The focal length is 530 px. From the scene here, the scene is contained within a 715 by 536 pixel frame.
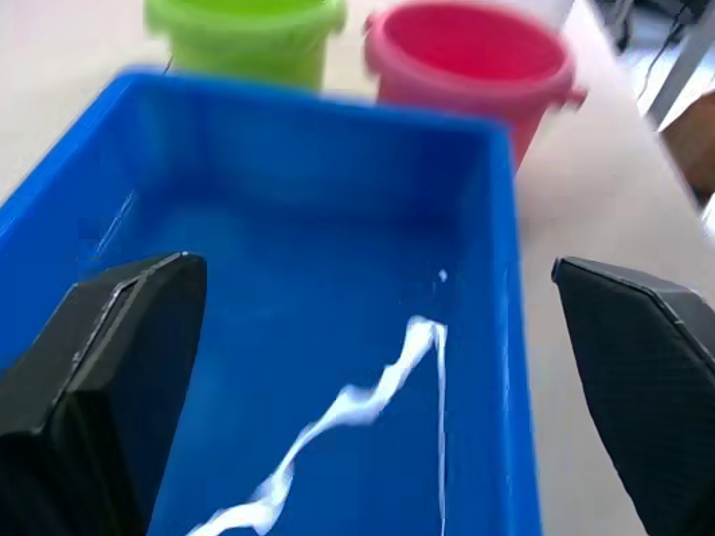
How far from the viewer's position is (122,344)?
6.2cm

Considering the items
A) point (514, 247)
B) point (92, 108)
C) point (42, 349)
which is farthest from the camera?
point (92, 108)

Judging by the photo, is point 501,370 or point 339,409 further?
point 339,409

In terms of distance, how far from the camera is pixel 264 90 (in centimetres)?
25.0

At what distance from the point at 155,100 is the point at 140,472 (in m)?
0.224

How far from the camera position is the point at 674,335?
2.62 inches

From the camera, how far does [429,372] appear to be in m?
0.203

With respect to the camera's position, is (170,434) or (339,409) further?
(339,409)

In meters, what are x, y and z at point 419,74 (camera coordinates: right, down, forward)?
(0.029, -0.092, 0.252)

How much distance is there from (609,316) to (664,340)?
14mm

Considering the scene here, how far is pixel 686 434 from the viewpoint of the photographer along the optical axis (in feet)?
0.210

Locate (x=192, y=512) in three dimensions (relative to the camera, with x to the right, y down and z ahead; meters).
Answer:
(-0.048, 0.072, 0.152)

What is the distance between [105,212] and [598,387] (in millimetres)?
220

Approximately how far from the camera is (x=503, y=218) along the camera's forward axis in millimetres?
188

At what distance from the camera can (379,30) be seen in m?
0.278

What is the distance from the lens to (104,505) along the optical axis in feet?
0.205

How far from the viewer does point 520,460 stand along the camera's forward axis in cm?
11.0

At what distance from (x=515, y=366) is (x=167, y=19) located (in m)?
0.249

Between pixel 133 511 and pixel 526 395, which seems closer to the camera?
pixel 133 511

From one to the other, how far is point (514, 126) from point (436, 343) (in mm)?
118

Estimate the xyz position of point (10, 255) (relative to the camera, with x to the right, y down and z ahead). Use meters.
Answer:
(-0.119, -0.004, 0.179)

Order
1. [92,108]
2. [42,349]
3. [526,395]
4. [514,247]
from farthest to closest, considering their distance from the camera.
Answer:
1. [92,108]
2. [514,247]
3. [526,395]
4. [42,349]

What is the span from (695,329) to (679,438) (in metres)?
0.014
